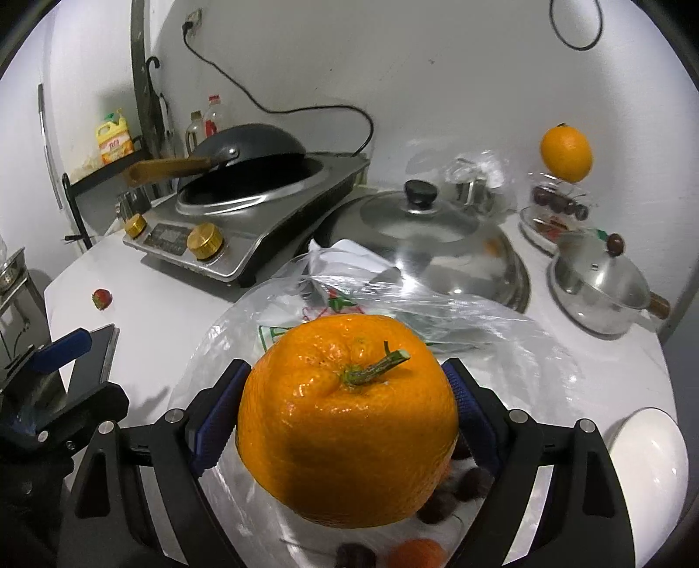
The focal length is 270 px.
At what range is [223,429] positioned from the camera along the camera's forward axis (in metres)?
0.077

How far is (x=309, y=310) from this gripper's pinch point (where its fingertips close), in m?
0.121

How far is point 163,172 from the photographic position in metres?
0.241

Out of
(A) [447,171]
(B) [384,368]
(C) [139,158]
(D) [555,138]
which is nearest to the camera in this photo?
(B) [384,368]

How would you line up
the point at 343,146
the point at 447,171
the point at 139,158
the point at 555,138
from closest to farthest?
the point at 555,138 → the point at 447,171 → the point at 343,146 → the point at 139,158

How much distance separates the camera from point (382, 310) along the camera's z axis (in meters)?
0.216

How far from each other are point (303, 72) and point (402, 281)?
1.944 ft

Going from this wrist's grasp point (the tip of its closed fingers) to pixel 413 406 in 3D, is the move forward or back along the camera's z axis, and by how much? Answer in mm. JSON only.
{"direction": "back", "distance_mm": 60}

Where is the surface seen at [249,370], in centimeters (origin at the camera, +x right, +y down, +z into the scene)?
(-4.1, 3.6, 10.7)

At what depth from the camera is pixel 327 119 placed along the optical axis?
21.40 inches

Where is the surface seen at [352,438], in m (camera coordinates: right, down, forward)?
(0.002, 0.040, 0.063)

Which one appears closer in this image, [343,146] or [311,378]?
[311,378]

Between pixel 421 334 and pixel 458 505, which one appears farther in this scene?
pixel 421 334

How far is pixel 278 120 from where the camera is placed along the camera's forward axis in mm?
589

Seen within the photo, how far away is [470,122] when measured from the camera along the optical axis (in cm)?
42.0

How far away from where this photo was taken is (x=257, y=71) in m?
0.516

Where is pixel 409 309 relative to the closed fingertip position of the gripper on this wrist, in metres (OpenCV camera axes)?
(0.049, -0.018, 0.078)

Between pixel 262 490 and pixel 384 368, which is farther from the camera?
pixel 262 490

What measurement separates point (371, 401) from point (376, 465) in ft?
0.063

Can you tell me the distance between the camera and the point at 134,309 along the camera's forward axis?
30.9 centimetres

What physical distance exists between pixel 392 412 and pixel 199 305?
313 mm

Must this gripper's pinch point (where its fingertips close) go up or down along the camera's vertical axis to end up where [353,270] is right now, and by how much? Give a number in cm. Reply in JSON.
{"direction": "up", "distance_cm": 5.0}

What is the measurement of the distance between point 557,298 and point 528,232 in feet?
0.511

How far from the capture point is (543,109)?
1.059 ft

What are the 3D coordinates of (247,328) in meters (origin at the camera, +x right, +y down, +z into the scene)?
(-0.064, 0.028, 0.167)

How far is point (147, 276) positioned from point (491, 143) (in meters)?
0.690

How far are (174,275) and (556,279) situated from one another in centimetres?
54.3
